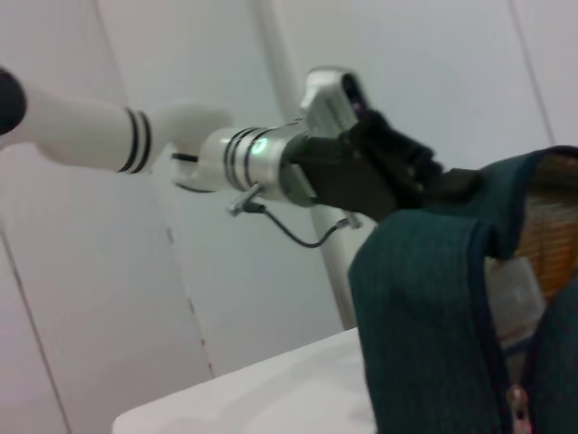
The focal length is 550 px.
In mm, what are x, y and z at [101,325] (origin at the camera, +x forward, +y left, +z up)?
(1495, 525, -291)

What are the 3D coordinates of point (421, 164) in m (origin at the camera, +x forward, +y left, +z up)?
(0.327, -0.075, 0.033)

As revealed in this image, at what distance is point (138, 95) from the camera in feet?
4.402

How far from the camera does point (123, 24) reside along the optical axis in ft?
4.306

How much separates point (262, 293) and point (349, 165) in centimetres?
119.8

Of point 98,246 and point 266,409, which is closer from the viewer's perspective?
point 266,409

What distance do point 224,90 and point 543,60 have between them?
2.775 feet

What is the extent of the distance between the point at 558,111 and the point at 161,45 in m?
0.971

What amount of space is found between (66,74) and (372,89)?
0.790 metres

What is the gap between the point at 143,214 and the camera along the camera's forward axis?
1.508 metres

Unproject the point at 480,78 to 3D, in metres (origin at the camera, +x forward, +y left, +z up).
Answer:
(0.723, -0.242, 0.184)

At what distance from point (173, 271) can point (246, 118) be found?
48.8cm

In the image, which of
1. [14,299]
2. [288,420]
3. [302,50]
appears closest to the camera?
[288,420]

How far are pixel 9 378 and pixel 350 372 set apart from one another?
117.0 cm

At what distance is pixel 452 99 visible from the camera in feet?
2.561

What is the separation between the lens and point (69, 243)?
1.476 metres

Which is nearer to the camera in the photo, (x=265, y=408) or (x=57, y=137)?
(x=57, y=137)

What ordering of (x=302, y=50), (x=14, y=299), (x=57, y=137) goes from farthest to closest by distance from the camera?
(x=14, y=299), (x=302, y=50), (x=57, y=137)

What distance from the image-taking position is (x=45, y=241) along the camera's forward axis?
146.3 cm

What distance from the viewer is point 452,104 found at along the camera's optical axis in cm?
78.5

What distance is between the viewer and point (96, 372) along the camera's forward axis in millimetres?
1493

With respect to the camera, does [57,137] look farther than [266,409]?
No

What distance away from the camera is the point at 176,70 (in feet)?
4.351
